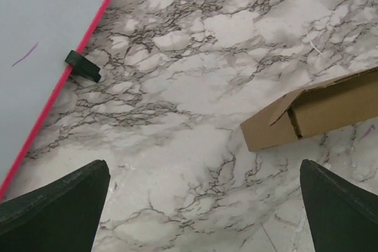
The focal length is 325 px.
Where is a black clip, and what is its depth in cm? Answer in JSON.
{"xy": [82, 66], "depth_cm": 30.2}
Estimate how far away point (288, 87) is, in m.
0.355
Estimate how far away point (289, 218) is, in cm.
32.3
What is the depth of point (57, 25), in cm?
29.0
